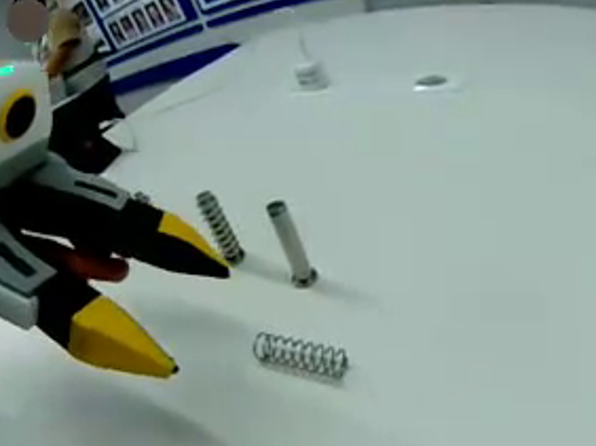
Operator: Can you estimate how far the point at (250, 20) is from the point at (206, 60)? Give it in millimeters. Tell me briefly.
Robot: approx 571 mm
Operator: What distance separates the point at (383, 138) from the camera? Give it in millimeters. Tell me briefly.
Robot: About 422 mm from the camera.
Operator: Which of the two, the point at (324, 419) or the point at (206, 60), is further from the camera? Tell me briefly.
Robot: The point at (206, 60) is the farther one.
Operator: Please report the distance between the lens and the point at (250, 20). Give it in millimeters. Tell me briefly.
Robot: The camera is 2651 mm from the point at (250, 20).
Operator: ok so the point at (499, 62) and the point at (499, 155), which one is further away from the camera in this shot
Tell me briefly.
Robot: It would be the point at (499, 62).
